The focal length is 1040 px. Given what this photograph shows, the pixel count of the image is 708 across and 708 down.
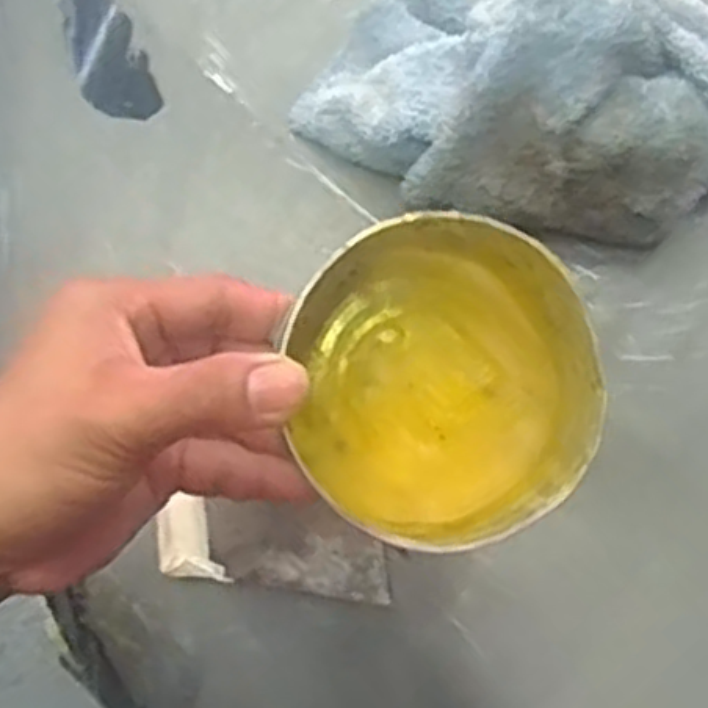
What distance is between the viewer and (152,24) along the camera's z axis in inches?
20.54

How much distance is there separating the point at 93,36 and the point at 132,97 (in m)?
0.041

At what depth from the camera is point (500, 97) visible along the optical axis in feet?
1.385

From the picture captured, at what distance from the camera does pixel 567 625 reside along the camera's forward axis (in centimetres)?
44.8

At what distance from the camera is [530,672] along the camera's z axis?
0.445 metres

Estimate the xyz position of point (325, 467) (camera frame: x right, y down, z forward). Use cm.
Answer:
(-1.0, 4.0, 36.4)

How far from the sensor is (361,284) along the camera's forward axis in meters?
0.367

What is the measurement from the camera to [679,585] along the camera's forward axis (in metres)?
0.450

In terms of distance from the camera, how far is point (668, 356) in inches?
18.53

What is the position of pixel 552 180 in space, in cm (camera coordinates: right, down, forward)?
(8.3, -7.3, 43.2)

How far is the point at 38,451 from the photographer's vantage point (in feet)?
1.018

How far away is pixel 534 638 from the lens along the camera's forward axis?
447 millimetres

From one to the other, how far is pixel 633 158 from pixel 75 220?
0.268 m

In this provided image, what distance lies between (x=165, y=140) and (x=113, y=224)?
1.94 inches

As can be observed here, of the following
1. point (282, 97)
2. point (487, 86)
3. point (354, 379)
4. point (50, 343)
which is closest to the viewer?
point (50, 343)

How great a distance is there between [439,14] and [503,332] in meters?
0.204

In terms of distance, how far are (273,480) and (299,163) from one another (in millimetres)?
190

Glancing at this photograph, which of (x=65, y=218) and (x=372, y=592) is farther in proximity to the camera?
(x=65, y=218)

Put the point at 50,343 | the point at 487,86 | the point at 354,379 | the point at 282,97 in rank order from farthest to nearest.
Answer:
the point at 282,97 > the point at 487,86 > the point at 354,379 > the point at 50,343

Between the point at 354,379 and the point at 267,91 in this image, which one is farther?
the point at 267,91

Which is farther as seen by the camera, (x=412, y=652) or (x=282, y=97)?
(x=282, y=97)

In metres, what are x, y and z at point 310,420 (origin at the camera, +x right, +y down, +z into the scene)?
(-0.015, 0.023, 0.364)

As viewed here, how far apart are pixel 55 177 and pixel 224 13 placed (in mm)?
119
